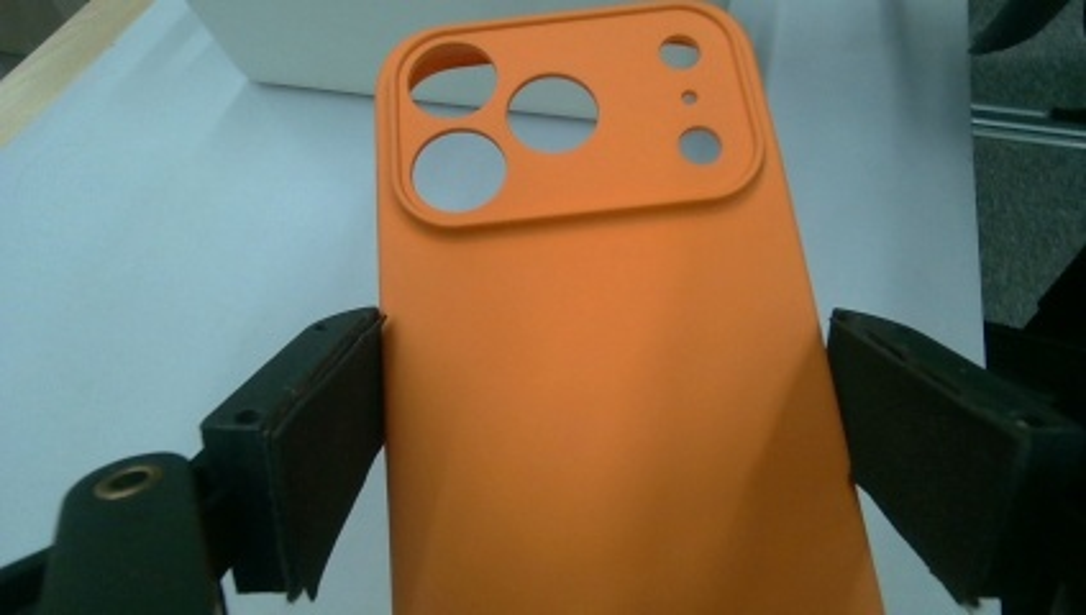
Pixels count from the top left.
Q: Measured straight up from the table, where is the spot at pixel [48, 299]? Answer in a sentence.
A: It's 0.0 cm up.
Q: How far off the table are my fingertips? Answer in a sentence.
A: I'd estimate 9.8 cm.
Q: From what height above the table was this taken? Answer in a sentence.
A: The camera is at 20.1 cm.
